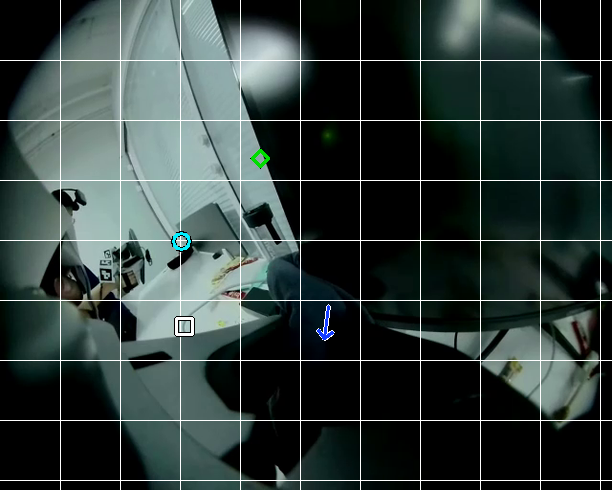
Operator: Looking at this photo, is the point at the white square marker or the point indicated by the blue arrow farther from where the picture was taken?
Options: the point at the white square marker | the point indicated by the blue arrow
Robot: the point at the white square marker
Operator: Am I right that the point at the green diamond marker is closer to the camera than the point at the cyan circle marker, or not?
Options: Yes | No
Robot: Yes
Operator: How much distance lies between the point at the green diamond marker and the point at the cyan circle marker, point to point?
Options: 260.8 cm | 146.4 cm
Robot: 146.4 cm
